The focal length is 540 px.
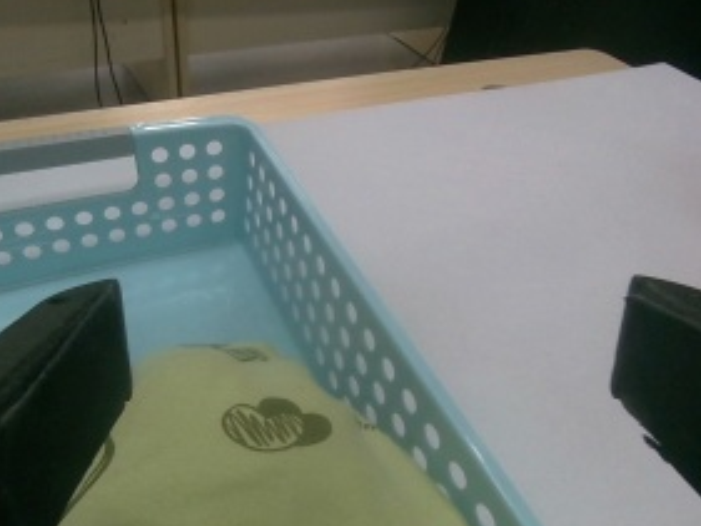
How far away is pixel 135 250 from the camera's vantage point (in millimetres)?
315

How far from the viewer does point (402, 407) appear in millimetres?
202

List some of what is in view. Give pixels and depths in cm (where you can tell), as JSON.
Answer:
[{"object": "basket", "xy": [48, 155], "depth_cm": 26.1}, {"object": "cloth", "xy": [273, 479]}]

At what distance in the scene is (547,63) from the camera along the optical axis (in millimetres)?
712

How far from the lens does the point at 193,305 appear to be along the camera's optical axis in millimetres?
301

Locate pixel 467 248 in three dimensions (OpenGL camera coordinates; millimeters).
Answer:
(80, 10, -378)

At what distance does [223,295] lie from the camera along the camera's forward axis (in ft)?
1.016

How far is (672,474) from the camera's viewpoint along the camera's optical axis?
271 millimetres

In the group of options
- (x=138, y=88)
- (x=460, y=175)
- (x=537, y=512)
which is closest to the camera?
(x=537, y=512)

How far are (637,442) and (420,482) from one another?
0.526 ft

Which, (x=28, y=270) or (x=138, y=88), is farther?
(x=138, y=88)

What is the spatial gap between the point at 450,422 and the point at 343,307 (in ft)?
0.235

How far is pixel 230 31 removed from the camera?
4.948ft

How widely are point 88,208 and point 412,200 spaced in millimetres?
227

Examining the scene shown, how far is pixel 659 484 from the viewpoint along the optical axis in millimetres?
266

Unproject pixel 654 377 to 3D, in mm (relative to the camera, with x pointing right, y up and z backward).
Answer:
(47, -18, -85)

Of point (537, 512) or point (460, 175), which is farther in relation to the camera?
point (460, 175)

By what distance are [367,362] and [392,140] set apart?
290 mm
